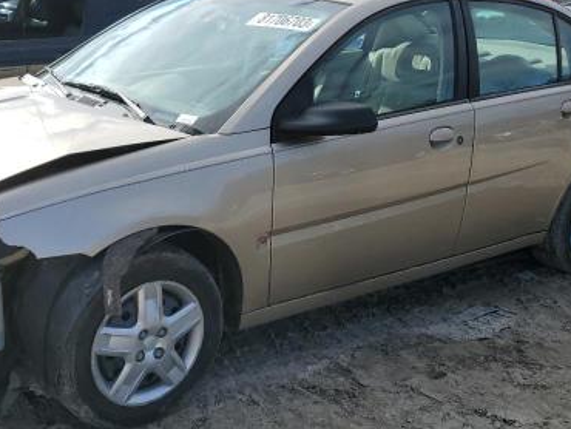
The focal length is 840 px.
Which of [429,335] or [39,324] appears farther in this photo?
[429,335]

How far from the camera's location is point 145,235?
121 inches

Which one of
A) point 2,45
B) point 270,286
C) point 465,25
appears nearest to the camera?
point 270,286

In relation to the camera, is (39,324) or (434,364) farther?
(434,364)

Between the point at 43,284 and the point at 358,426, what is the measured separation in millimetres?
1369

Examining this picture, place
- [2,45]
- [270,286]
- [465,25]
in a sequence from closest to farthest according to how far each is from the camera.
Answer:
[270,286] < [465,25] < [2,45]

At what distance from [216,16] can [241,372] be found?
170 centimetres

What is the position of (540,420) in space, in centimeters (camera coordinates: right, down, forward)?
(104, 84, 357)

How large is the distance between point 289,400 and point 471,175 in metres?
1.46

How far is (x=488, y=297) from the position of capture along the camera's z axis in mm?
4826

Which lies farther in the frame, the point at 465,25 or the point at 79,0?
the point at 79,0

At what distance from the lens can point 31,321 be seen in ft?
9.63

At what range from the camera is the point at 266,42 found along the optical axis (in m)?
3.72

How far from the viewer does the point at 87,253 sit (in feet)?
9.49

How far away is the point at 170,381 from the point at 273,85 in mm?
1263

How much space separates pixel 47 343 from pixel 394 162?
68.4 inches

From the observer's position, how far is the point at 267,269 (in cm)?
349

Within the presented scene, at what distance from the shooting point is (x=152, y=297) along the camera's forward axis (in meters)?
3.13

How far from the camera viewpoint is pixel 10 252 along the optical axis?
2.87m

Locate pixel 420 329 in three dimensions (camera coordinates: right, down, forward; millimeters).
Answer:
(675, 578, 4327)

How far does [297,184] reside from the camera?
11.4 feet

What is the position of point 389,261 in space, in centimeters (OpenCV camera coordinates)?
(49, 22, 402)

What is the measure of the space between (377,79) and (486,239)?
3.81ft
